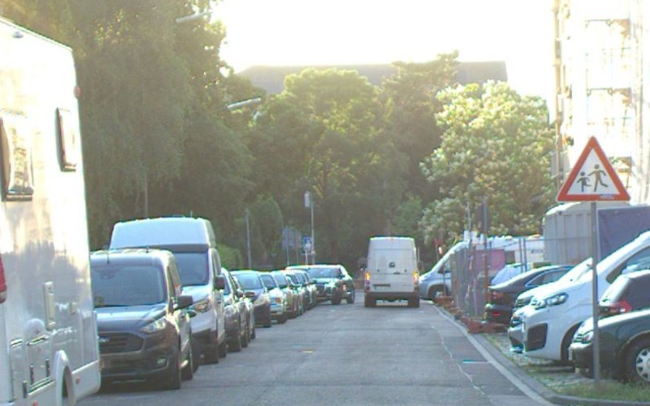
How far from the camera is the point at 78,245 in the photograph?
2096 centimetres

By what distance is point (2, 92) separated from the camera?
705 inches

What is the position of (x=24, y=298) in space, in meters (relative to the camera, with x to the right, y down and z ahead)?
(-1.80, 0.57, 16.83)

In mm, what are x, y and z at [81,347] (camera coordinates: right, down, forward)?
(-1791, 1059, 20562)

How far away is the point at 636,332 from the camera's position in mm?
31658

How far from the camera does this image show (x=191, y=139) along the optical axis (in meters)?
79.3

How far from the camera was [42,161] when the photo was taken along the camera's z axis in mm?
19565

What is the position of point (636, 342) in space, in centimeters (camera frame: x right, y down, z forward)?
(353, 156, 3155)

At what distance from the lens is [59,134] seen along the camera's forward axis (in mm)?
20379

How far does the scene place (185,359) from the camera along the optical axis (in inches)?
1369

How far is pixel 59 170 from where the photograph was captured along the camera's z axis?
20207 millimetres

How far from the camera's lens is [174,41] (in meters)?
79.8
